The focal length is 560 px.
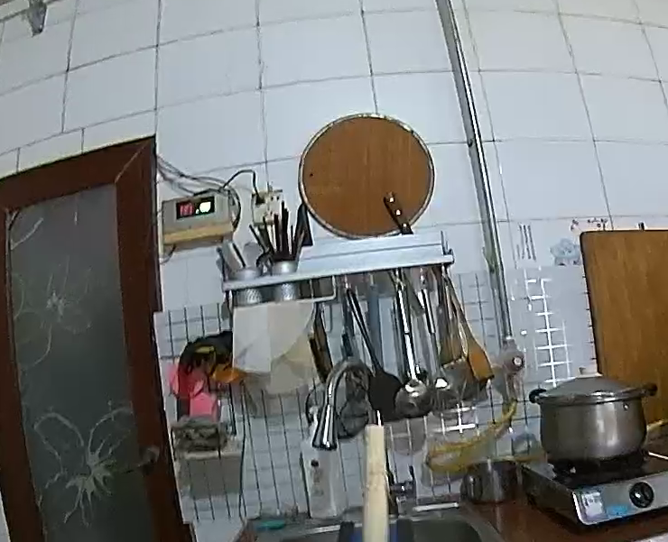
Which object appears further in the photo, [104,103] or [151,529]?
[104,103]

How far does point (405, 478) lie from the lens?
133.1cm

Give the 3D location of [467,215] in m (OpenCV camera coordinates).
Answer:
(0.369, -0.162, 1.534)

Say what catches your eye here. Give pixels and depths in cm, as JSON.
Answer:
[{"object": "steel pot", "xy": [591, 417], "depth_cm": 103.0}]

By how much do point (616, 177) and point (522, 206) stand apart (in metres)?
0.34

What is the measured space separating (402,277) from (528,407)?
1.599ft

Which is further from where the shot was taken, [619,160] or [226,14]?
[226,14]

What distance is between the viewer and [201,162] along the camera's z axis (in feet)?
5.22

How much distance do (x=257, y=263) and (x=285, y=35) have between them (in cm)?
76.6

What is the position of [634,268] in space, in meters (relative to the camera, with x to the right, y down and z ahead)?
(0.873, -0.042, 1.472)

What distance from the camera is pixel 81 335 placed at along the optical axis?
60.27 inches

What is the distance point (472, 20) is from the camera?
65.57 inches

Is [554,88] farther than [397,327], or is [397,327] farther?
[554,88]

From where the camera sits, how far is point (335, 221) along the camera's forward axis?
4.988 feet

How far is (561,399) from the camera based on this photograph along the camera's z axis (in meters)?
1.08

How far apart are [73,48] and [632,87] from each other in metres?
1.89

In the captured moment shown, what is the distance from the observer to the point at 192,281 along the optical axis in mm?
1518

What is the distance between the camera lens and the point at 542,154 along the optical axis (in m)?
1.57
